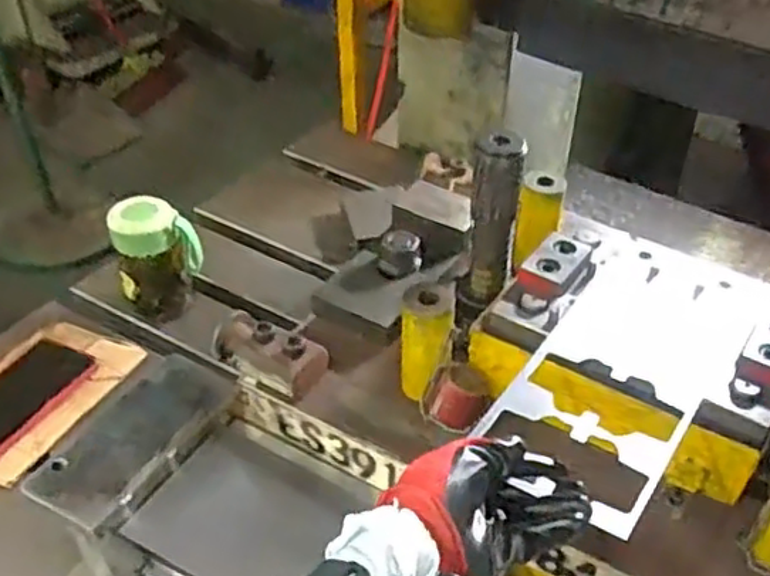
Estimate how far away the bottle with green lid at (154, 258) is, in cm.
88.2
